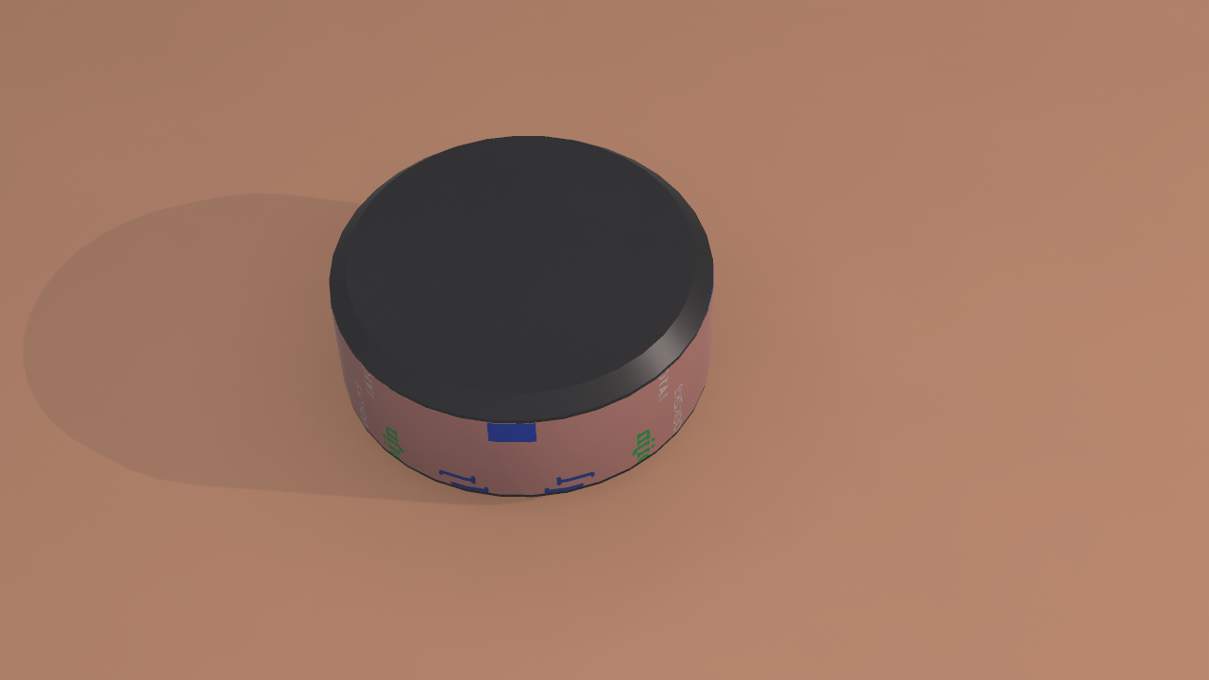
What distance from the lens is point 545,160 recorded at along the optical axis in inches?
18.01

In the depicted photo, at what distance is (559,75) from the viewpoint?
52.8 cm

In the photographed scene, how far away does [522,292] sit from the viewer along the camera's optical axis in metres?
0.431

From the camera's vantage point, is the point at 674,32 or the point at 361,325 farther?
the point at 674,32

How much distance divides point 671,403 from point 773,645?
5.7 cm

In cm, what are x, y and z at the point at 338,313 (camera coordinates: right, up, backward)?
(-5.8, 0.6, -43.2)

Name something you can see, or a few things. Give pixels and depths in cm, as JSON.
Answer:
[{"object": "can", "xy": [523, 314], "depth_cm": 42.7}]

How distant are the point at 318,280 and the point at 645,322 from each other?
3.80 inches

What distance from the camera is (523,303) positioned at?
42.9cm

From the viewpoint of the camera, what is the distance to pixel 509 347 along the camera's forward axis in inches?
16.58

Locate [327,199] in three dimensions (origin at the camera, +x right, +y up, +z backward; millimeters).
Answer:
(-69, 35, -499)

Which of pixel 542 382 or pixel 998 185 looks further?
pixel 998 185

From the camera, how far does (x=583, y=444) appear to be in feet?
1.388

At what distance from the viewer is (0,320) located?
1.557 ft

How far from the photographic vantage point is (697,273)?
0.435 meters

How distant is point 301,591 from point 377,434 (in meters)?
0.040

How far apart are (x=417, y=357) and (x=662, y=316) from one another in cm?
5.3

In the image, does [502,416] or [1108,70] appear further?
[1108,70]
